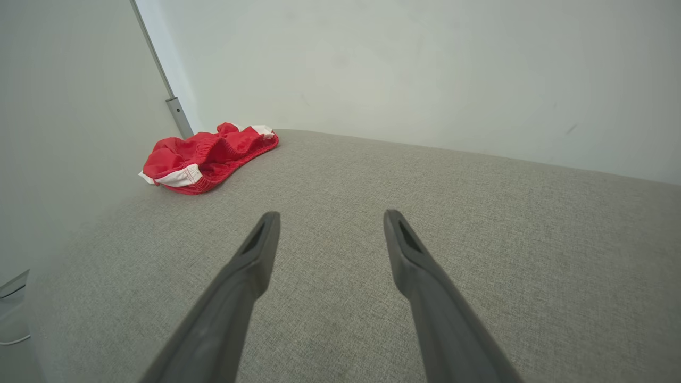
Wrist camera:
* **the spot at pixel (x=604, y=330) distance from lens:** 14.2 cm
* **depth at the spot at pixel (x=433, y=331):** 6.5 cm
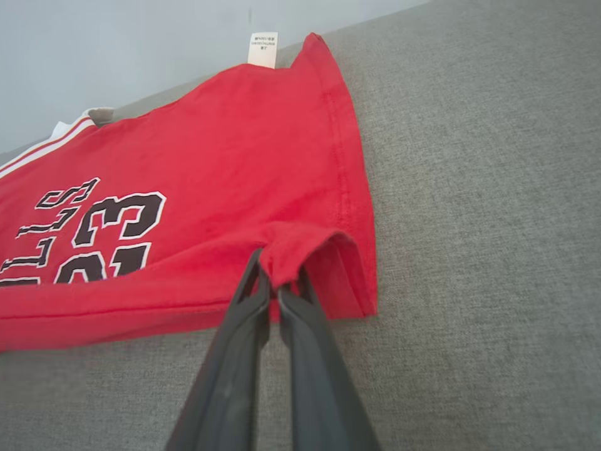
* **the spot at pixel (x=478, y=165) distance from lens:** 16.6 cm
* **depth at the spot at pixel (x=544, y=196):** 14.7 cm
